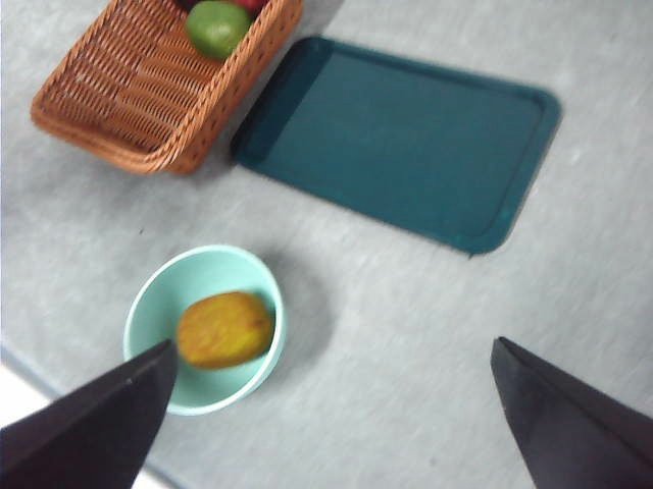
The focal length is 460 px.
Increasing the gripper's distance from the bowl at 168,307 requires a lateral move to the right.
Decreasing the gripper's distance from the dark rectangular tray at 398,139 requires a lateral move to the right.
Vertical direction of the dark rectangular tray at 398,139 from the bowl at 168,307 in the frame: up
